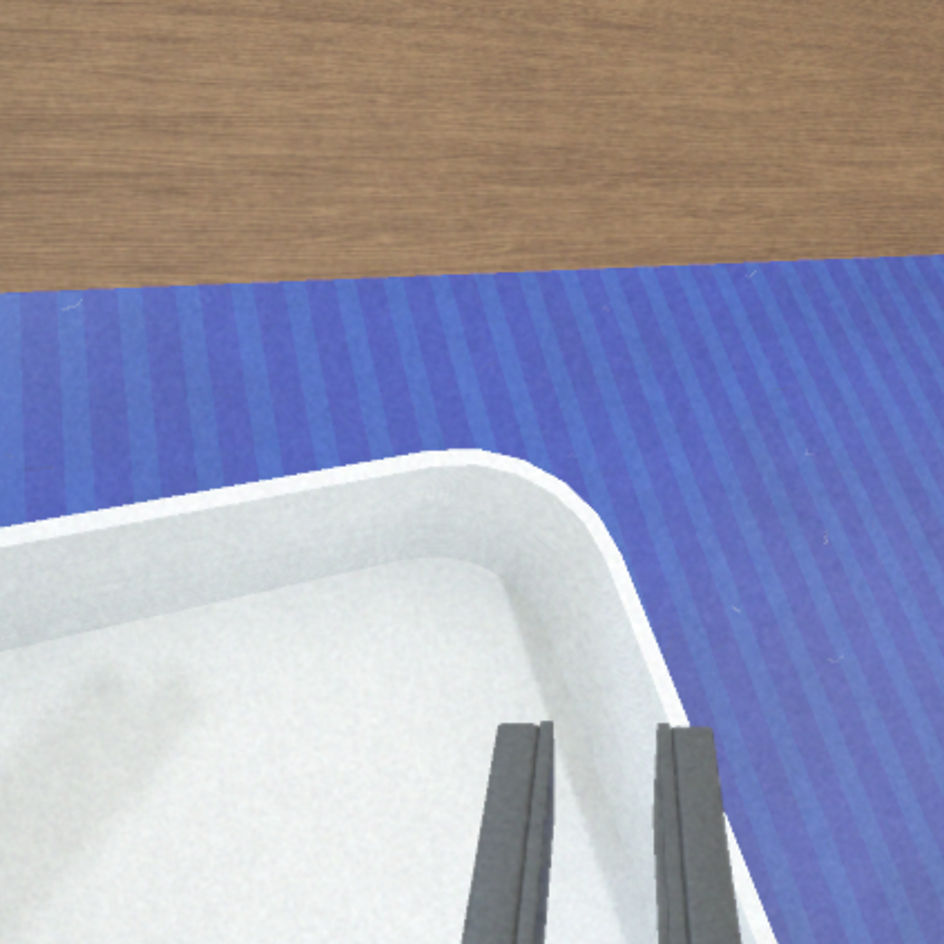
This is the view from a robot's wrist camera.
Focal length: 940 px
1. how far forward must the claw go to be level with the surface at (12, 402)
18.4 cm
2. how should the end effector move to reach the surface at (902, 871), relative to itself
8.9 cm to the right, 16.9 cm down, 13.5 cm forward
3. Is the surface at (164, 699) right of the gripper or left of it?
left
